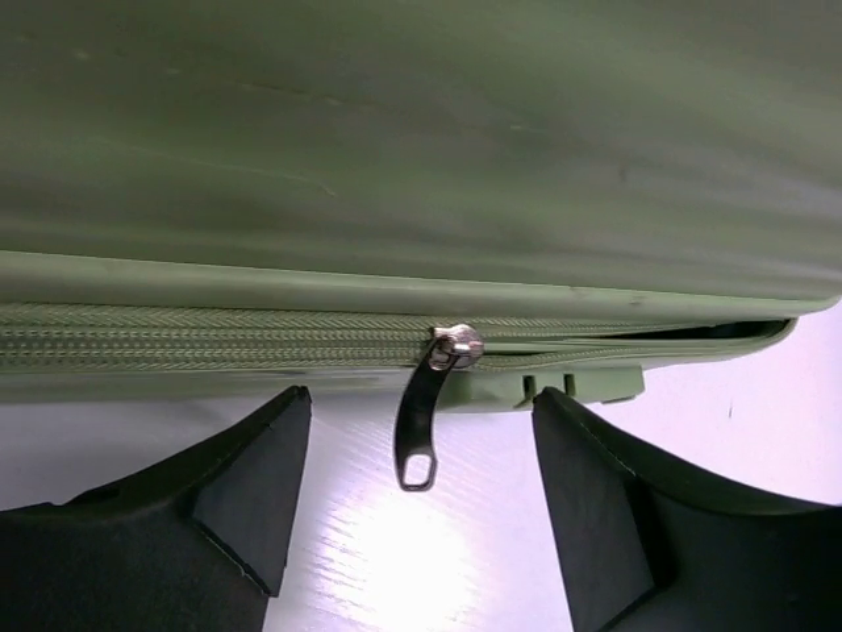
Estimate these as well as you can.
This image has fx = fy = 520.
To reach the zipper track @ <45, 339> in this image, which way should the luggage @ <255, 191> go vertically?
down
Which direction, right or left, gets the zipper track @ <45, 339> over to the luggage @ <255, 191>?
right
Using the luggage @ <255, 191> as the baseline, is the metal zipper slider @ <457, 348> farther from the camera or closer to it?
farther
which way does the metal zipper slider @ <457, 348> move in the image to get to the luggage @ <255, 191>, up or down?
up
Given that the luggage @ <255, 191> won't move, must the metal zipper slider @ <457, 348> go left or right to reach it?
left
